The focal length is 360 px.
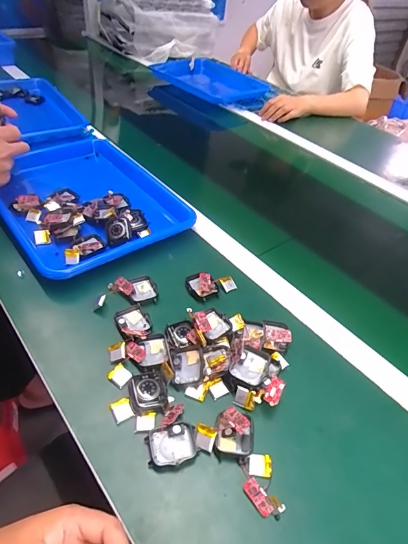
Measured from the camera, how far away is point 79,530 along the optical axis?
0.277 meters

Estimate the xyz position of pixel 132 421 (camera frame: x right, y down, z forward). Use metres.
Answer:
(-0.072, 0.149, 0.363)

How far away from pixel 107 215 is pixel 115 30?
1.086 meters

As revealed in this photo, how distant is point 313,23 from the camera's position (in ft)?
3.727

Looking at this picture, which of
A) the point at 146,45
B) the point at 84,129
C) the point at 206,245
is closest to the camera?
the point at 206,245

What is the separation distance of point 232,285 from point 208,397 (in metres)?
0.167

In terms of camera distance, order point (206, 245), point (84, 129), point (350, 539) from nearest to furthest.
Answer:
point (350, 539)
point (206, 245)
point (84, 129)

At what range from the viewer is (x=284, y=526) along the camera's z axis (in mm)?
314

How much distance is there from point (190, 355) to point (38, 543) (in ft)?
0.681

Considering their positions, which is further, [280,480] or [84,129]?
[84,129]

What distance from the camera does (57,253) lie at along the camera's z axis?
51.3 cm

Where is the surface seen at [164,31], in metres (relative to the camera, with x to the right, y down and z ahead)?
(-0.144, -0.871, 1.316)

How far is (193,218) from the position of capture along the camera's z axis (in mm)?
567

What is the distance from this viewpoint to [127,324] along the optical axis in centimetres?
44.5

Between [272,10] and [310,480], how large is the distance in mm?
1474

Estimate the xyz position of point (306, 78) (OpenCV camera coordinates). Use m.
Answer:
(0.336, -0.633, 1.191)

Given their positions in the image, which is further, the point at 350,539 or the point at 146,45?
the point at 146,45

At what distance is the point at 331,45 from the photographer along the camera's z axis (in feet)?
3.664

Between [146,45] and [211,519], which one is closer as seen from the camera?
[211,519]

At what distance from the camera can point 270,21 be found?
51.27 inches

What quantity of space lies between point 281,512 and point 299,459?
0.052 m

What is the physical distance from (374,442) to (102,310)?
339 mm

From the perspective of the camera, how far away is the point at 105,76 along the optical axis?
1.486 m
